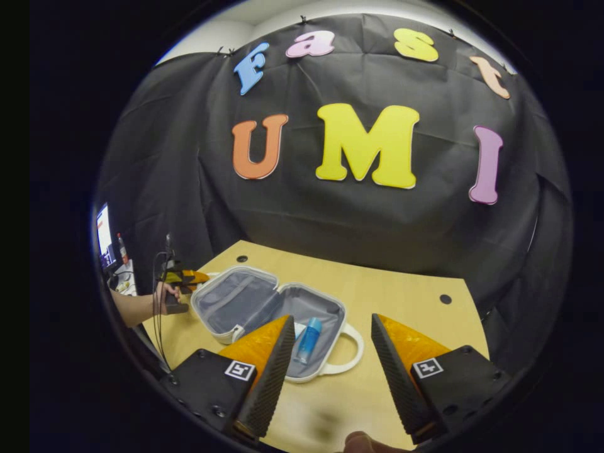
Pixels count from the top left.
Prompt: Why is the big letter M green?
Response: The big letter M is actually yellow, not green.

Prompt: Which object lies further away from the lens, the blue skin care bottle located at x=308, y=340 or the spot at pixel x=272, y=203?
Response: The spot at pixel x=272, y=203 is deeper.

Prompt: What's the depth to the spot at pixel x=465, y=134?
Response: The spot at pixel x=465, y=134 sits about 48.1 cm away.

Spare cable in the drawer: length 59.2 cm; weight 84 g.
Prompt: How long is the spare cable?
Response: The spare cable is 59.2 cm long.

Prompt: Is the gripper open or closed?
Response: The gripper is open, with a wide gap between its two jaws.

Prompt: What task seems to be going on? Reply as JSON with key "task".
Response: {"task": "packing items into a small open case"}

